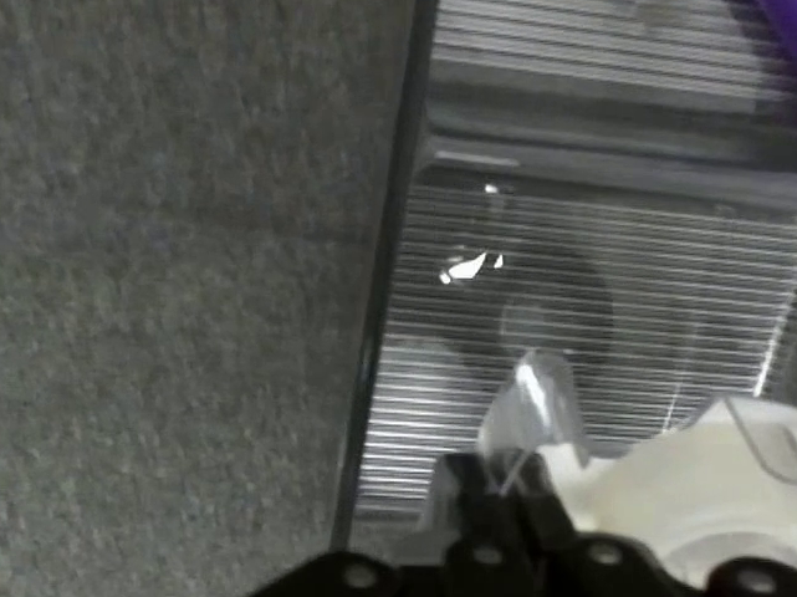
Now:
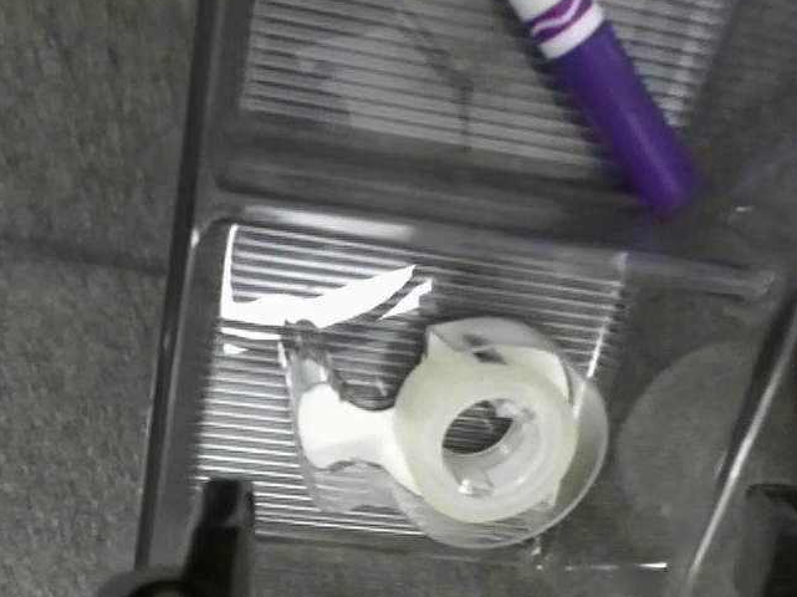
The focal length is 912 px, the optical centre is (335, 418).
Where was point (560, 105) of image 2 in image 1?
[747, 36]
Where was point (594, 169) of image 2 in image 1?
[784, 104]
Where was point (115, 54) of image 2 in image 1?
[282, 4]
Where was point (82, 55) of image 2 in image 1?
[248, 7]
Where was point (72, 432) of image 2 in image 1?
[229, 412]
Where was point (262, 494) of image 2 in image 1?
[423, 473]
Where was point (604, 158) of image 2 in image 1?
[794, 92]
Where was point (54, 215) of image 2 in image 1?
[215, 182]
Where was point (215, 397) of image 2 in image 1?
[377, 371]
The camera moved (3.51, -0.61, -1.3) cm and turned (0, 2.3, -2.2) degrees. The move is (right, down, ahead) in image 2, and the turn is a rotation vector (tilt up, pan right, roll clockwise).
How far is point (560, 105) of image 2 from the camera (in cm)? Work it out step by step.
Same point in image 1: (747, 36)
Lens distortion: small
Corrected for the turn = (747, 36) rotated by (0, -2.3, 2.2) degrees = (718, 58)
Parallax in x = 718 - 560 = 158 px
Pixels from centre = 718 - 335 = 383 px
Depth = (focal length × move right - pixels from centre × move ahead) / parallax = (912 × 3.51 - 383 × (-1.3)) / 158 = (3201.12 - (-497.9)) / 158 = 3699.02 / 158 = 23.4 cm
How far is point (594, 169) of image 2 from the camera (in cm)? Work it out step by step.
Same point in image 1: (784, 104)
Lens distortion: small
Corrected for the turn = (784, 104) rotated by (0, -2.3, 2.2) degrees = (751, 126)
Parallax in x = 751 - 594 = 157 px
Pixels from centre = 751 - 335 = 416 px
Depth = (focal length × move right - pixels from centre × move ahead) / parallax = (912 × 3.51 - 416 × (-1.3)) / 157 = (3201.12 - (-540.8)) / 157 = 3741.92 / 157 = 23.8 cm
